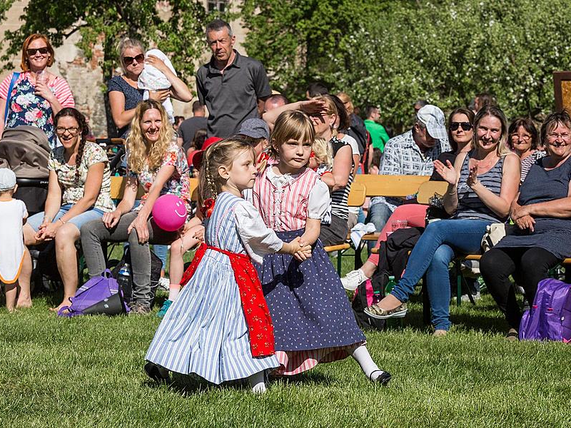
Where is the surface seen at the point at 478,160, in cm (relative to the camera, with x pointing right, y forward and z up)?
(159, 1391, 44)

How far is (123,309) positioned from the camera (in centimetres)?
1443

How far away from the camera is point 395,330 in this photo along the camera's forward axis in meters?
13.3

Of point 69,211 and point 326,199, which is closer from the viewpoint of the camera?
point 326,199

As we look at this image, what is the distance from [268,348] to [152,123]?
594cm

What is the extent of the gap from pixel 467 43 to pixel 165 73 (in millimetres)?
39489

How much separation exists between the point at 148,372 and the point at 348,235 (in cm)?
601

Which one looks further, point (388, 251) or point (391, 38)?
point (391, 38)

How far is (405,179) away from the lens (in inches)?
653

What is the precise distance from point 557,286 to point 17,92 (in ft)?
19.8

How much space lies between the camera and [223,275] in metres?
9.06

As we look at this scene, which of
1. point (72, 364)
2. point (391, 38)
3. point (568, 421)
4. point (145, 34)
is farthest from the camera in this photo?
point (391, 38)

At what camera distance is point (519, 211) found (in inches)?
522

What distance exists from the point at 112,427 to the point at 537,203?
6214mm

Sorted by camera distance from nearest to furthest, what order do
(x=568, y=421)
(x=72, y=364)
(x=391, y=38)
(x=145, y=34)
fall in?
(x=568, y=421) → (x=72, y=364) → (x=145, y=34) → (x=391, y=38)

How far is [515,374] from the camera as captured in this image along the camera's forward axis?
10365mm

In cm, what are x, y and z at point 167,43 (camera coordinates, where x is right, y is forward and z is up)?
(-314, 4492, 452)

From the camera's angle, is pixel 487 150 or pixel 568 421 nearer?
pixel 568 421

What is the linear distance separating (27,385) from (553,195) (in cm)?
536

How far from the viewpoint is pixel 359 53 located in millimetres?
60759

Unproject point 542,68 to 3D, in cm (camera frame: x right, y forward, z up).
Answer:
(815, 5357, 460)

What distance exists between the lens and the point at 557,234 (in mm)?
12961

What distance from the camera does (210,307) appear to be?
29.6 feet
